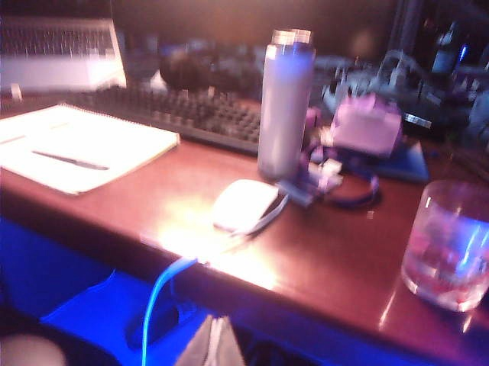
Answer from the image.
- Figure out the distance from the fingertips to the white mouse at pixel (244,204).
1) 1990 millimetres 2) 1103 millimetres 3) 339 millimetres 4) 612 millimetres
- 3)
